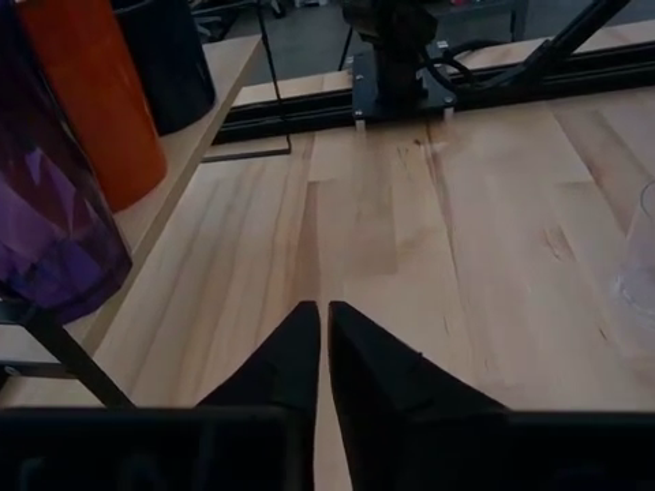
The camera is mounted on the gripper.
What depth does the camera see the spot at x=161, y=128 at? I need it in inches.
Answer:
~12.7 inches
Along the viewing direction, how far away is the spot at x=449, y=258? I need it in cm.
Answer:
~39.2 centimeters
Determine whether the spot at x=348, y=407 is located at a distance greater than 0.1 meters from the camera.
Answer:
No
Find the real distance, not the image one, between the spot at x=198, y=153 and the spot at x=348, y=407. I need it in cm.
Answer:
~26.0 centimeters
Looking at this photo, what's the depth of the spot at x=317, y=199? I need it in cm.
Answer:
~48.6 centimeters
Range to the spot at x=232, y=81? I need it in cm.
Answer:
~38.4 centimeters
